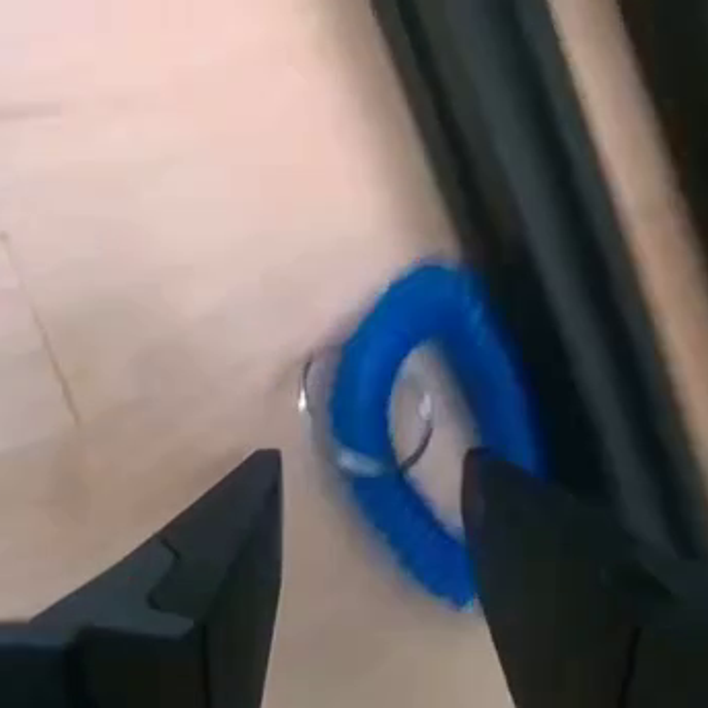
### fingers to the single blue keychain at 459,392 how far
(Unit: cm)
2.1 centimetres

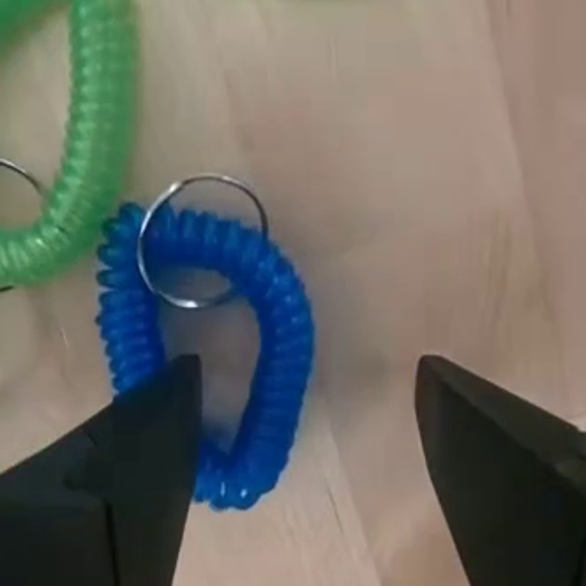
### fingers to the blue keychain at 226,364 how far
(Unit: cm)
1.7 centimetres

